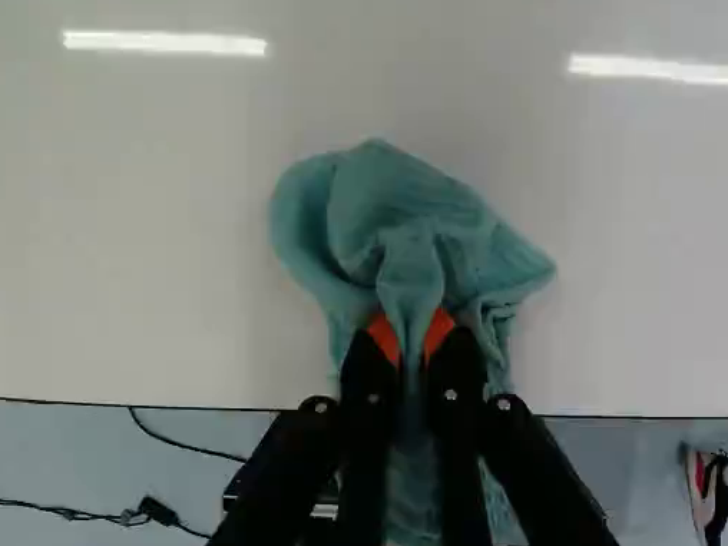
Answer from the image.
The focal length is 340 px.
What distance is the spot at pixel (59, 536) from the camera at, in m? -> Maybe 1.286 m.
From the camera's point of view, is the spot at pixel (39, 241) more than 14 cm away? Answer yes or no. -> yes
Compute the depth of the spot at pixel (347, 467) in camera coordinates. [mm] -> The depth is 106 mm.
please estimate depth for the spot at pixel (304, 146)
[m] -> Its depth is about 0.215 m.
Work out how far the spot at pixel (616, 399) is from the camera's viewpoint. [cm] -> It's roughly 21.4 cm from the lens.
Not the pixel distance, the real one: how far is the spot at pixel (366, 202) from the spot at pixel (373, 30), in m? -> Somewhere around 0.110 m.
